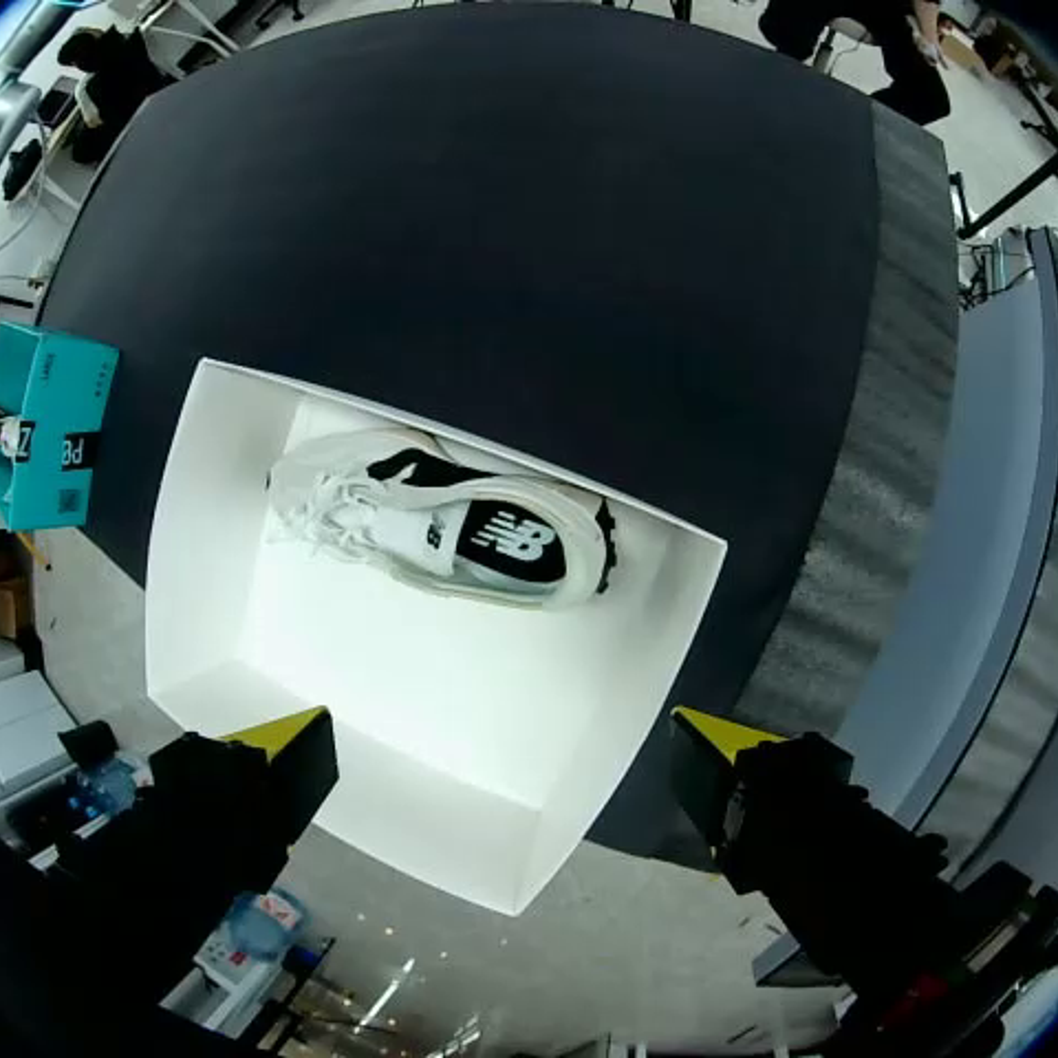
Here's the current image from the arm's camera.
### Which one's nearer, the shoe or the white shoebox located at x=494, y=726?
shoe

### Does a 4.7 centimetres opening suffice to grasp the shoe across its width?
No

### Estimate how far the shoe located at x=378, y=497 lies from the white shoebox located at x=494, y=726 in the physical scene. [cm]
23.0

